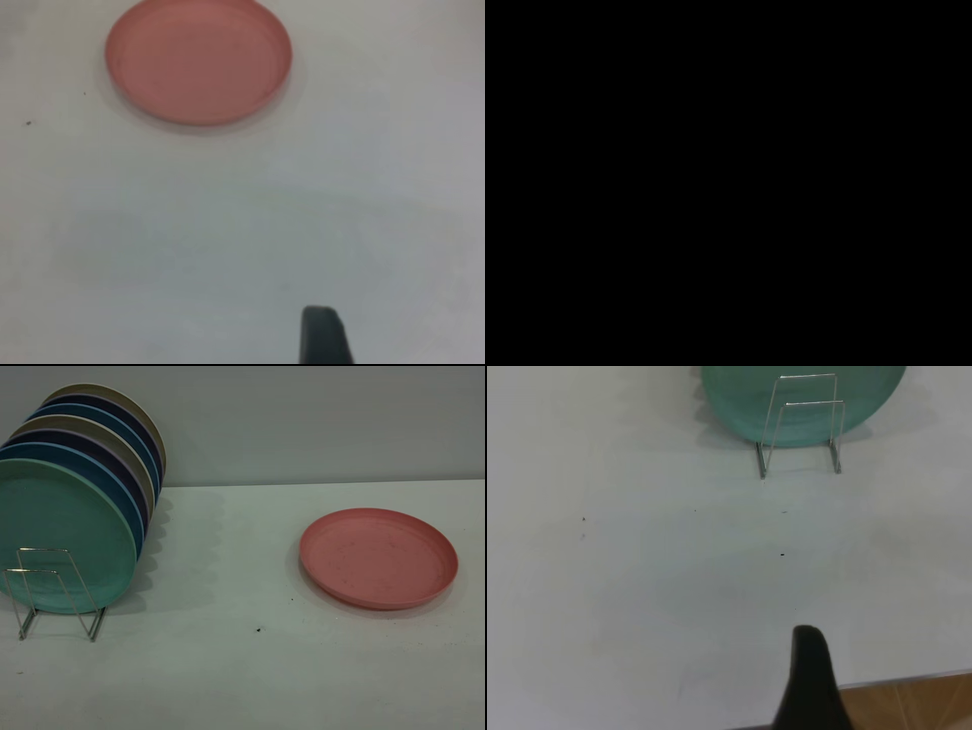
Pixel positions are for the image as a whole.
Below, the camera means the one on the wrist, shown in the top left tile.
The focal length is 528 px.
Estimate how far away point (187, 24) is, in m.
0.62
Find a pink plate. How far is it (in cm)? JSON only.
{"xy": [198, 59], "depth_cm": 59.5}
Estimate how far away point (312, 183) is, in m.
0.52
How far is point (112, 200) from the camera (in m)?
0.51
